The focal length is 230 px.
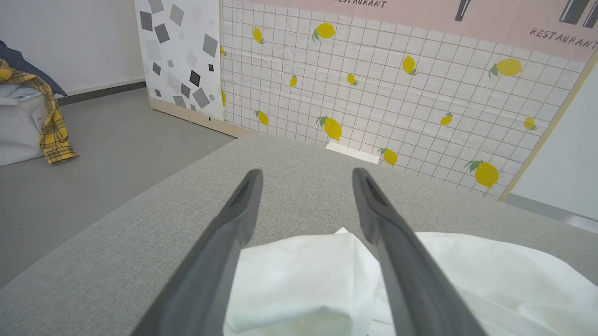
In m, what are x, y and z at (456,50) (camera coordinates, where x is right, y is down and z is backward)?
(0.505, -0.347, -0.708)

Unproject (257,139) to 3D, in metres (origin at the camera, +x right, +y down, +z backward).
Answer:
(-0.085, -0.043, -0.496)

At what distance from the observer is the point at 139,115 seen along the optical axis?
1.30 m

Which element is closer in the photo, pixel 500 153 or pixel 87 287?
pixel 87 287

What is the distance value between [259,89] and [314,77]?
0.27 meters

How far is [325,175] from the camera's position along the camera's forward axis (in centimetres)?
37.9

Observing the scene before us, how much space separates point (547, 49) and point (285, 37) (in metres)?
0.84

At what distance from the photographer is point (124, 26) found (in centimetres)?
140.3

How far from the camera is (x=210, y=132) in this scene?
48.63 inches

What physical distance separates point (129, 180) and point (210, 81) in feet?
1.89

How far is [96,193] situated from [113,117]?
680 millimetres

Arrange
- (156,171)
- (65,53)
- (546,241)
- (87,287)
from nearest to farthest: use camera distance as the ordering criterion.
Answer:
(87,287), (546,241), (156,171), (65,53)

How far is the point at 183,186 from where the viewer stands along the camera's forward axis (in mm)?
326

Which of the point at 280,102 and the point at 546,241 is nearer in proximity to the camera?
the point at 546,241

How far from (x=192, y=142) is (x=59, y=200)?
0.53 m

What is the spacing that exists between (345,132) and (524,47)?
2.003 feet

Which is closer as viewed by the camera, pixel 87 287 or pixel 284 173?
pixel 87 287

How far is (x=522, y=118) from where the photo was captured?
707mm

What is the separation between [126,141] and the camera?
41.68 inches

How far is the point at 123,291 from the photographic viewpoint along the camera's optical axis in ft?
0.63

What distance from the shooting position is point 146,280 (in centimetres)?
20.2

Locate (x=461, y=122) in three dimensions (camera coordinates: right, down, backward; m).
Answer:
(0.573, -0.129, -0.784)

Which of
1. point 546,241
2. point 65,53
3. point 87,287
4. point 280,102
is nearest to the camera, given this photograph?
point 87,287
